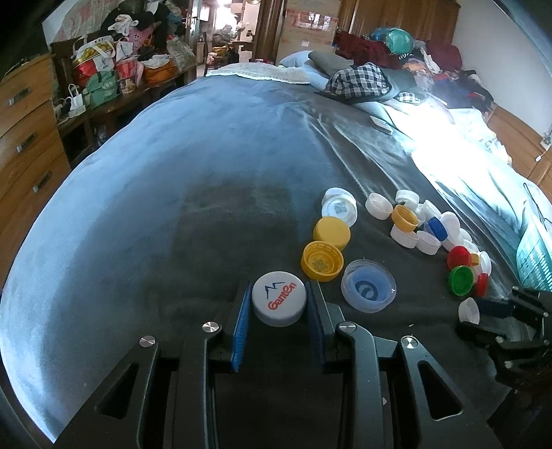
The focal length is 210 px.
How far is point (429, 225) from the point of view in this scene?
18.8 centimetres

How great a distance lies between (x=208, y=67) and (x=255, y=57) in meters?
2.02

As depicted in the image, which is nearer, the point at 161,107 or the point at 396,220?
the point at 396,220

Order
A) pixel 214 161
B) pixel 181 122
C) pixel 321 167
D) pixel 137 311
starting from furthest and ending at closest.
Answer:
pixel 181 122
pixel 321 167
pixel 214 161
pixel 137 311

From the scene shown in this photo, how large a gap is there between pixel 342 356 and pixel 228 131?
0.962ft

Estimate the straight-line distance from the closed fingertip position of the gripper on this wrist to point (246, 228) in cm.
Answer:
5.5

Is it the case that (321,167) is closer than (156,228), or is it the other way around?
(156,228)

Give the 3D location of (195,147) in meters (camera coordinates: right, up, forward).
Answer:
(-0.099, 0.106, 0.230)

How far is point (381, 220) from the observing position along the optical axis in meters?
0.19

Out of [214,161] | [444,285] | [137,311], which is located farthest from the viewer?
[214,161]

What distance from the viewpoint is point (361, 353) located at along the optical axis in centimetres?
6.1

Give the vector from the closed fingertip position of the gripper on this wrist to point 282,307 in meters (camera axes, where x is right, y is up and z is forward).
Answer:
(0.004, -0.004, -0.025)

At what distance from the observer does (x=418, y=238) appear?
17.2cm

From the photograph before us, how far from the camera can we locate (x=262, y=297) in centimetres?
10.9

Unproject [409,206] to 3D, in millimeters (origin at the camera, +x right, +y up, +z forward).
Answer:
(149, 31, 202)

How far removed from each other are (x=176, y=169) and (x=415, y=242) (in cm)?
25.0

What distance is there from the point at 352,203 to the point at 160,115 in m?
0.35

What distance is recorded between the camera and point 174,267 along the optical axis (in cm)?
12.8

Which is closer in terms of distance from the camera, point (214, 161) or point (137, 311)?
point (137, 311)

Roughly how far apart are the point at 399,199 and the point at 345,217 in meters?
0.10

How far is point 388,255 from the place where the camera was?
0.543ft

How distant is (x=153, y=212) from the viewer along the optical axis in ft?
0.51

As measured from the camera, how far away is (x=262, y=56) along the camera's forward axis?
1300 mm

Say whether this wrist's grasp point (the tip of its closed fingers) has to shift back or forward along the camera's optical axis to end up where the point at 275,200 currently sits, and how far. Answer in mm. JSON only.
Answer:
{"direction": "forward", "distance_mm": 58}

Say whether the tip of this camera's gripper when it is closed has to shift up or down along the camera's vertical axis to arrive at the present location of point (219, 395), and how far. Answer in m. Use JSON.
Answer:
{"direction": "down", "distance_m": 0.049}

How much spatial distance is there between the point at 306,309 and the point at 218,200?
0.12 metres

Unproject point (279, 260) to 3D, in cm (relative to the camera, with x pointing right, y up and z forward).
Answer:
(0.2, -1.9, 14.7)
